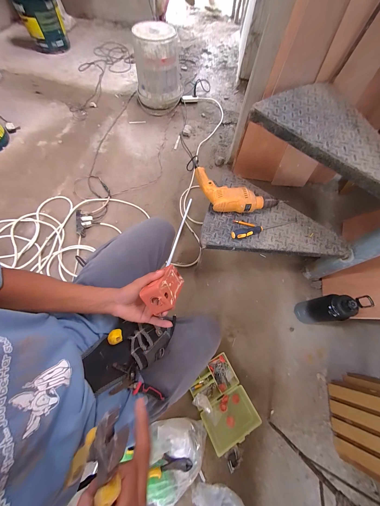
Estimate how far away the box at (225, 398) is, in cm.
62.9
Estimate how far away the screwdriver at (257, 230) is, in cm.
62.1
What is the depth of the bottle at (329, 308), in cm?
66.4
